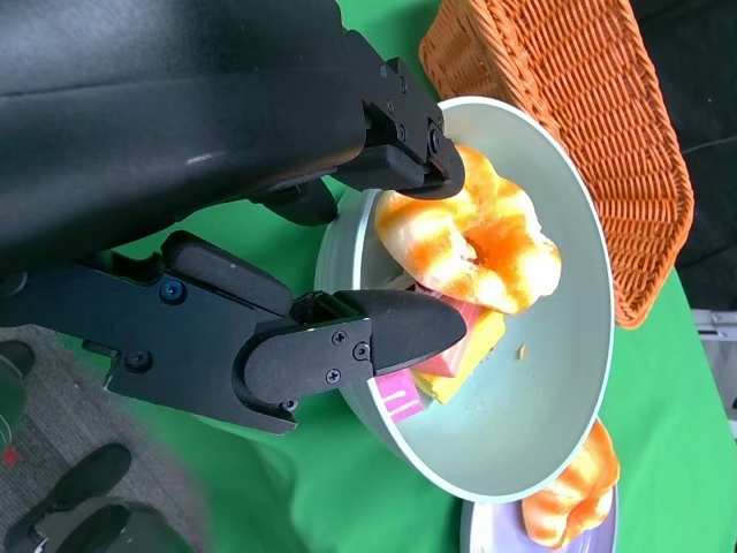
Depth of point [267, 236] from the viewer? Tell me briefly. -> 0.258 m.
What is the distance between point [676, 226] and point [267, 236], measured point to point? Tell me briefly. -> Estimated: 0.358 m.
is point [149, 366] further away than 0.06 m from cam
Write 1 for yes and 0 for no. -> 1
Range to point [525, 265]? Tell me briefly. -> I'd say 0.235 m.
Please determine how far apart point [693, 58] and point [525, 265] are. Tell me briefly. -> ~0.810 m
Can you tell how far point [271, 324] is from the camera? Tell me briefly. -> Roughly 0.105 m from the viewpoint.
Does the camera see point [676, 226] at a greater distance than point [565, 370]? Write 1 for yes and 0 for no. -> 1
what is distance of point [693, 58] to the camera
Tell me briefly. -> Somewhere near 0.772 m.
